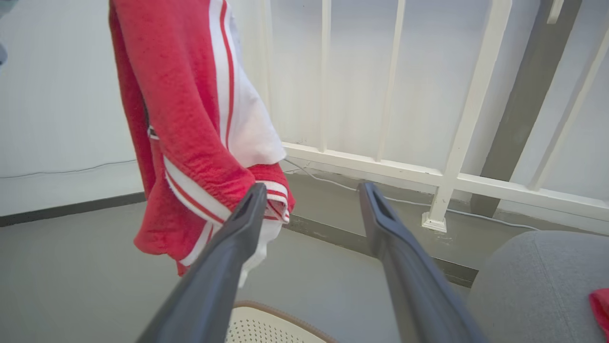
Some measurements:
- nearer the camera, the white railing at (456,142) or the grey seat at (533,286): the grey seat
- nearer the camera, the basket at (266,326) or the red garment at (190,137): the red garment
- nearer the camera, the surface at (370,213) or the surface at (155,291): the surface at (370,213)
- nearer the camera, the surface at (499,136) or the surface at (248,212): the surface at (248,212)
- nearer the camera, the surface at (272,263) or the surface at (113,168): the surface at (272,263)
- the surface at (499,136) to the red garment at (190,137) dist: 92.6 cm
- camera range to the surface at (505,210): 81.2 cm
